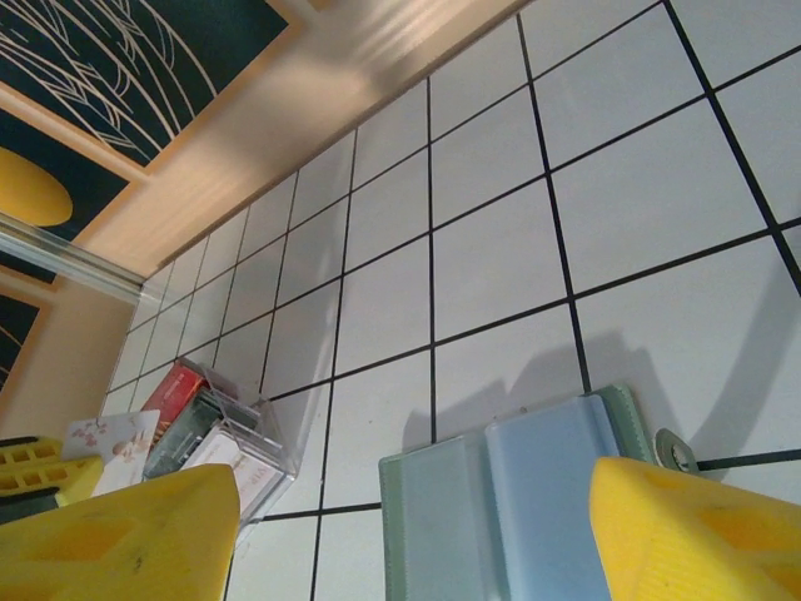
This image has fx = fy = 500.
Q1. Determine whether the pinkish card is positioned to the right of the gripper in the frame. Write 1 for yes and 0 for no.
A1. 0

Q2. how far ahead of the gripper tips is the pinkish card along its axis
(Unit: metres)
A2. 0.173 m

